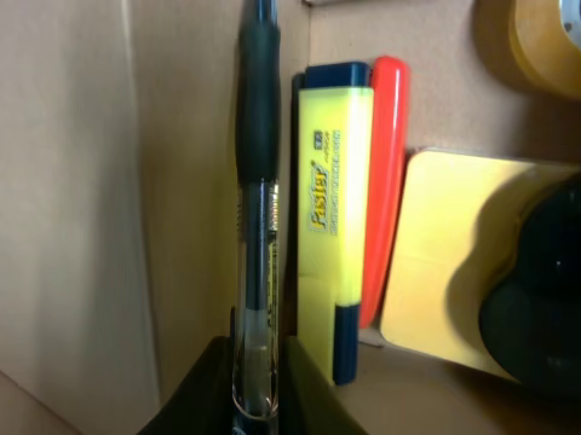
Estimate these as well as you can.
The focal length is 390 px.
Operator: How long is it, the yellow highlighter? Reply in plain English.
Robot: Roughly 10.4cm.
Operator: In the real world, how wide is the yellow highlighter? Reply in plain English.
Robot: Around 2.2cm, I'd say.
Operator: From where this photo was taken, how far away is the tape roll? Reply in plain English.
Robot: 11.0cm or so.
